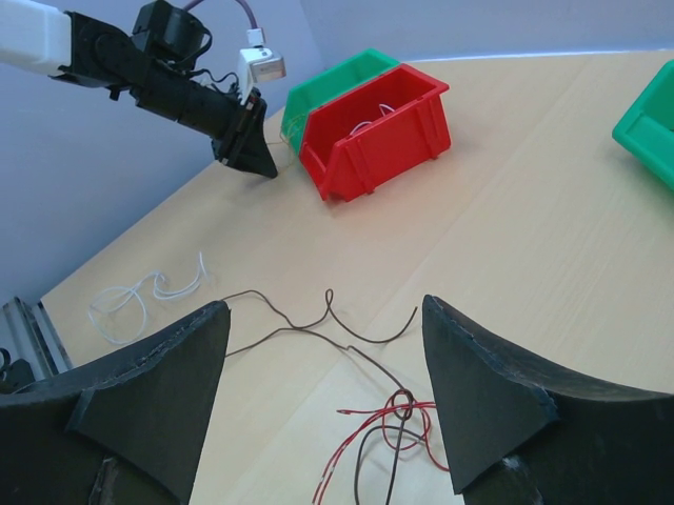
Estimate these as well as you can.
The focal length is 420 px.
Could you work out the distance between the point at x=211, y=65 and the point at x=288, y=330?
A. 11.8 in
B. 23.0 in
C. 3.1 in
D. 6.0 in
B. 23.0 in
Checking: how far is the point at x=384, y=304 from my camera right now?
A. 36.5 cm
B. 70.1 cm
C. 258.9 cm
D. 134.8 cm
A. 36.5 cm
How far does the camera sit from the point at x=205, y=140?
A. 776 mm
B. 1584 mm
A. 776 mm
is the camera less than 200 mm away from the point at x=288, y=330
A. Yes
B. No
B. No
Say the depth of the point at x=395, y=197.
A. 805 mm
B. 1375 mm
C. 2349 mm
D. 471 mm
D. 471 mm
